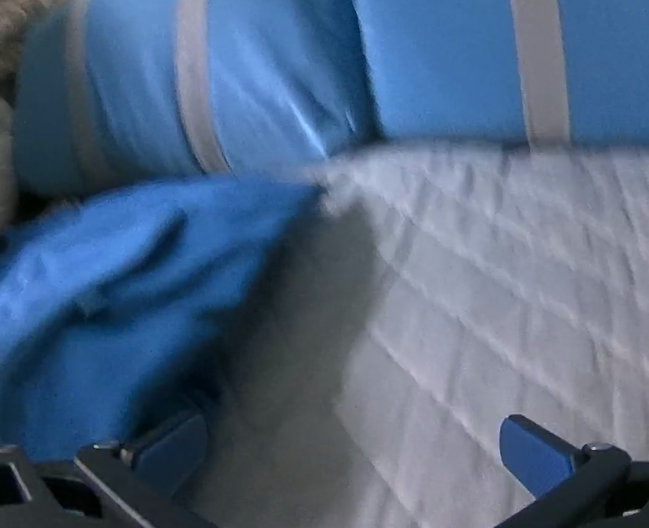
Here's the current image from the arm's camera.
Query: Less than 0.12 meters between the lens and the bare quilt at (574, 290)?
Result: No.
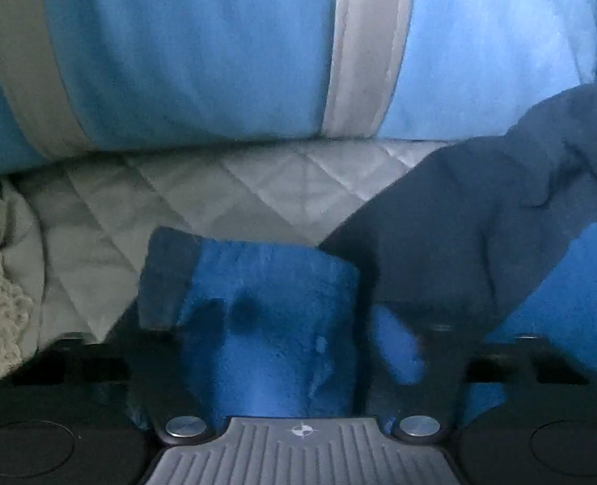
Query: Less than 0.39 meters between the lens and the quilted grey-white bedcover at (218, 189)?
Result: Yes.
